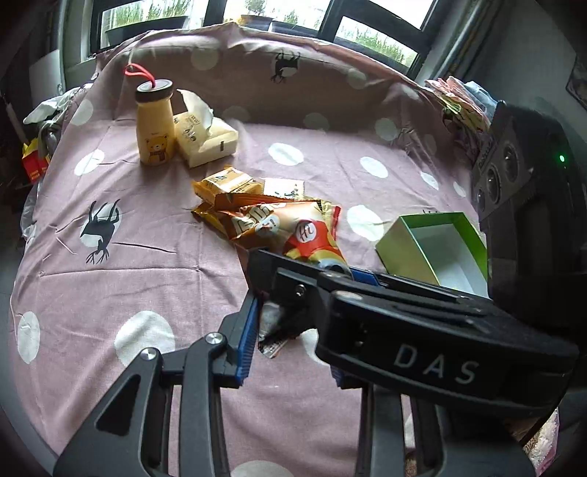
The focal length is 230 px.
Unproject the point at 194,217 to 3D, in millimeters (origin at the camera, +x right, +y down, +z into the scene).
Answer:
(-132, -30, 274)

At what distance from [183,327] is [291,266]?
0.552 feet

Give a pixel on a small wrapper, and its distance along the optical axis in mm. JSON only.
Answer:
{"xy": [271, 330], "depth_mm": 98}

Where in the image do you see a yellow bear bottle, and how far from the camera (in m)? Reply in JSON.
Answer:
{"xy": [155, 124], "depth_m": 0.259}

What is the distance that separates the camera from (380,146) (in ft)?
1.72

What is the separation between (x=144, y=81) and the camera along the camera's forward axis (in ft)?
1.09

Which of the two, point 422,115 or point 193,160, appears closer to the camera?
point 193,160

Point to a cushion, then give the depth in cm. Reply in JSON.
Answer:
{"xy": [256, 73], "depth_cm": 41.7}

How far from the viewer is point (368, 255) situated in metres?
0.31

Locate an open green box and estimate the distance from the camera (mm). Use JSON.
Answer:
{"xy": [436, 250], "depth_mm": 355}

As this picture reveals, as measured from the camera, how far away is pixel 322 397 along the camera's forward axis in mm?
184

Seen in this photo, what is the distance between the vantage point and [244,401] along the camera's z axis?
16.7 cm

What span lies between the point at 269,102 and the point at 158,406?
56.9cm

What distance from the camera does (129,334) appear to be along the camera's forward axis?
0.17 metres

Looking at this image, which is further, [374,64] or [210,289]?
[374,64]

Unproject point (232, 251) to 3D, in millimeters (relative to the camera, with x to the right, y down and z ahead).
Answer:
(-75, 14, 262)

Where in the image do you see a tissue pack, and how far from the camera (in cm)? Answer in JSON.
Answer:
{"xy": [204, 137], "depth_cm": 30.0}

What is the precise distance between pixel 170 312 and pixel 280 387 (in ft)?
0.44

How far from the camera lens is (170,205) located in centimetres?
27.4

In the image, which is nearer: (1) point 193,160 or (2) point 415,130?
(1) point 193,160

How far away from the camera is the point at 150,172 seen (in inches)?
11.68
